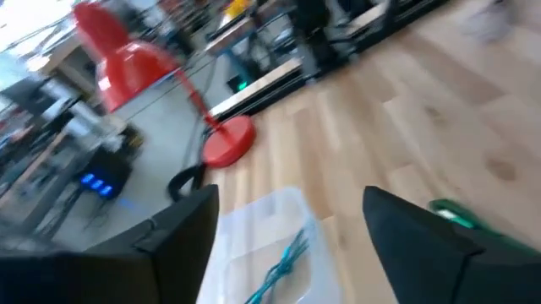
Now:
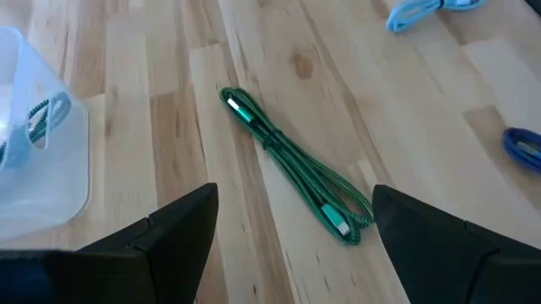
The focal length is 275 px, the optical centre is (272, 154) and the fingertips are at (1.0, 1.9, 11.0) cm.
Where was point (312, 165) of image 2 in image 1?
out of view
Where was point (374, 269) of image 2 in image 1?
out of view
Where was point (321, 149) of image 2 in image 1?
out of view
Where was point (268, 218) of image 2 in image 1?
out of view
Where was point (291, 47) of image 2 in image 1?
[484, 155]
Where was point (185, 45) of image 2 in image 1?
[385, 170]
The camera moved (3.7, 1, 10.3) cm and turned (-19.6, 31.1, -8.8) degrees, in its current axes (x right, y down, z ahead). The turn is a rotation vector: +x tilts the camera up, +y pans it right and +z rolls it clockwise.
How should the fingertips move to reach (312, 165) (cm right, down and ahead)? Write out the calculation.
Same point in image 1: out of view, so can't triangulate
Depth ≈ 22.0 cm
Right of the camera = (x - centre x) * depth / focal length = (312 - 272) * 22.0 / 275 = 3.2 cm
Down from the camera = (y - centre y) * depth / focal length = (165 - 154) * 22.0 / 275 = 0.9 cm
Offset = (right, down, depth) - fingertips = (3.2, 0.9, 22.0) - (1.0, 1.9, 11.0) = (2.2, -1.0, 11.0) cm
Between the fingers? no
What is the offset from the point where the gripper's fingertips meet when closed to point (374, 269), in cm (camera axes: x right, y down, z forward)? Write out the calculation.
Same point in image 1: out of view, so can't triangulate
Depth ≈ 19.3 cm
Right of the camera ≈ 7.3 cm
Down from the camera ≈ 8.2 cm
Offset = (right, down, depth) - fingertips = (7.3, 8.2, 19.3) - (1.0, 1.9, 11.0) = (6.3, 6.3, 8.3) cm
Between the fingers? no
